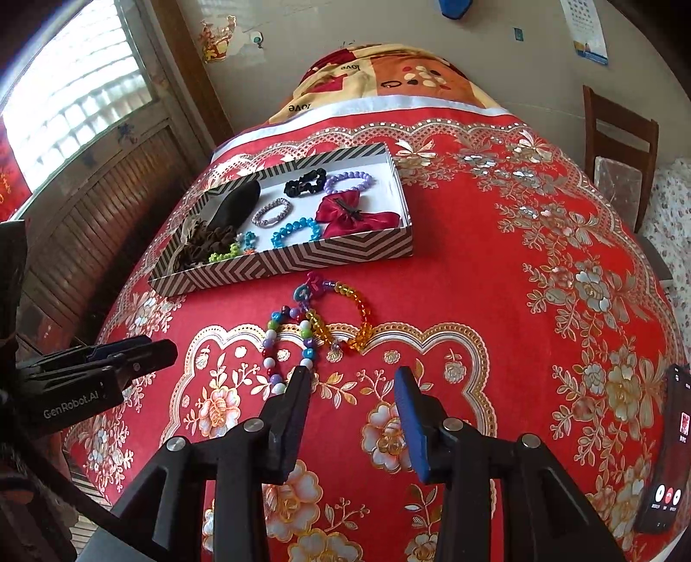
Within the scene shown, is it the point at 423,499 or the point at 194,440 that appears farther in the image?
the point at 194,440

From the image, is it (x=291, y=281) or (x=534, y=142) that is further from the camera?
(x=534, y=142)

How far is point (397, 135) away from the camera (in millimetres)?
402

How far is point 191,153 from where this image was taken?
643 millimetres

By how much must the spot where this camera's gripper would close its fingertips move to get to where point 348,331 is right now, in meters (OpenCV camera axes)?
(0.000, -0.017, 0.083)

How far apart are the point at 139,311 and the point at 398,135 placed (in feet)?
1.703

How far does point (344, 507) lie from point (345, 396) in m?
0.080

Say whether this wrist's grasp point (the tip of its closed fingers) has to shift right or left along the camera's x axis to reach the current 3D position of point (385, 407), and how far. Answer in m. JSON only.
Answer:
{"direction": "right", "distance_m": 0.024}

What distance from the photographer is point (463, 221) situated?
260 millimetres

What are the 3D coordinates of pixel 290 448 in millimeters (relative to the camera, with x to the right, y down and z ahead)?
(-19, 46, 76)

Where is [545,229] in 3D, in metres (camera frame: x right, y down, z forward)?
(0.221, -0.086, 0.229)

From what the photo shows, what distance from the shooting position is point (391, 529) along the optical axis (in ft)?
0.397

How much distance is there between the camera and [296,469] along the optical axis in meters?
0.157

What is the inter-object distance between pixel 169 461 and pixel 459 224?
0.298 m

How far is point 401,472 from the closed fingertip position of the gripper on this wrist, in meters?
0.077

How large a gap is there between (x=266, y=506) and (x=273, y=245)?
259 millimetres

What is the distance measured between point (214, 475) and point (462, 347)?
0.175m

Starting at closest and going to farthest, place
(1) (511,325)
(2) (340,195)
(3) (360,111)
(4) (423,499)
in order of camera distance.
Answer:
(4) (423,499)
(1) (511,325)
(2) (340,195)
(3) (360,111)

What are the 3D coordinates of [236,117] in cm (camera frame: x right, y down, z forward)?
(-39.9, -68.0, 71.8)

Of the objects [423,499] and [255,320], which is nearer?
[423,499]

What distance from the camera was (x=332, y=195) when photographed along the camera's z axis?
303 millimetres

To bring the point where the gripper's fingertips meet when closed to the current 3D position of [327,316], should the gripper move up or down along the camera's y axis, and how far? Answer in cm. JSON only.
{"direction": "up", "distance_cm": 2.8}

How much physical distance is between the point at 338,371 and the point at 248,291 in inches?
5.45

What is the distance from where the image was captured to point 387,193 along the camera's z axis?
31.4 centimetres

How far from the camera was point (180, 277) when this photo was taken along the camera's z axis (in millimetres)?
264

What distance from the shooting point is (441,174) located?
0.324 metres

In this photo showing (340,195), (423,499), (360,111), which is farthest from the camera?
(360,111)
